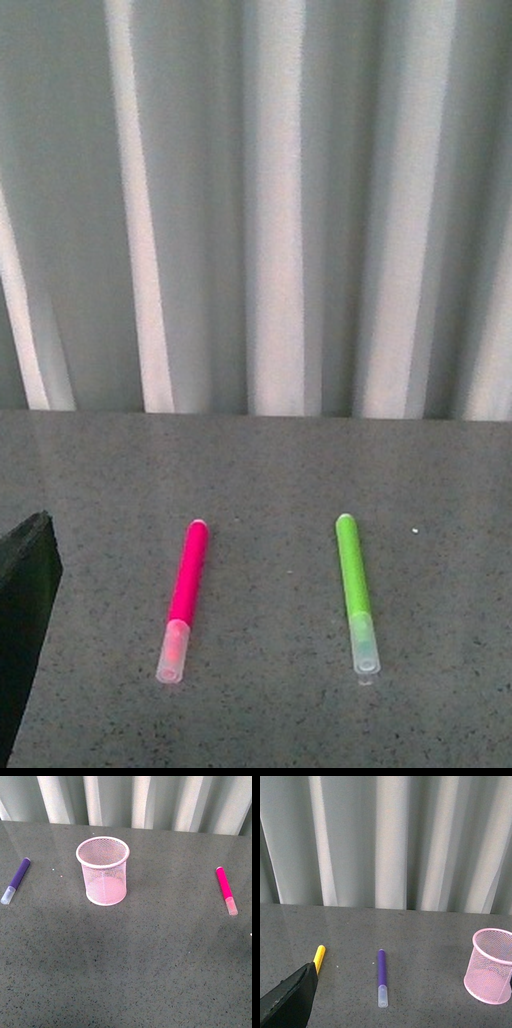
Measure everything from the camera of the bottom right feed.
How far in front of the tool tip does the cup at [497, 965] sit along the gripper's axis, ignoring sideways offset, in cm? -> 19.4 cm
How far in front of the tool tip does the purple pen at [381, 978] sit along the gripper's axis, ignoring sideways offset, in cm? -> 24.5 cm
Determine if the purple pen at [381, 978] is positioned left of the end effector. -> Yes
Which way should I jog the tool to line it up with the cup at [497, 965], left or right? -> Right
